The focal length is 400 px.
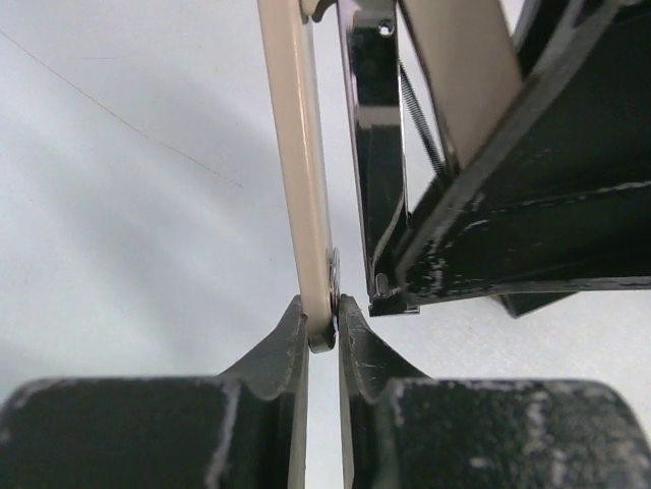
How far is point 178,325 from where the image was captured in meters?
0.23

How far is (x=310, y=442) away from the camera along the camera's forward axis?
22.8cm

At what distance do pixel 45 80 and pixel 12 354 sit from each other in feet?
0.58

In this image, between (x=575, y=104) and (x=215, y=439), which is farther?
(x=575, y=104)

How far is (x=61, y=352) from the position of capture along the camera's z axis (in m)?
0.22

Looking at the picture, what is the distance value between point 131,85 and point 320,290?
232mm

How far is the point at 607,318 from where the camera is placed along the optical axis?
277 millimetres

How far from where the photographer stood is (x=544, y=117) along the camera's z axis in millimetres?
87

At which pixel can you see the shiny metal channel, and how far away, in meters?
(370, 153), 0.118 meters

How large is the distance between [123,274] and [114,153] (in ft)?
0.27

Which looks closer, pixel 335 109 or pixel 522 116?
pixel 522 116

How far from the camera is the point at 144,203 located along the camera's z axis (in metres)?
0.25

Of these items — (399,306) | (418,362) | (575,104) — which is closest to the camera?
(575,104)

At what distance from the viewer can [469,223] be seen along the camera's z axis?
0.10 metres

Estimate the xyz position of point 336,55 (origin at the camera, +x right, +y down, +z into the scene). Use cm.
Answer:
(0.5, -14.5, 29.9)

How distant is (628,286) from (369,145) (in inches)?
2.96

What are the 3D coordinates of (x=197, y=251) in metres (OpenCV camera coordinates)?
(-0.082, 0.002, 0.247)

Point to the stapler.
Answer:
(300, 173)

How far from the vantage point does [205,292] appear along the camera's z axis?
0.24 metres
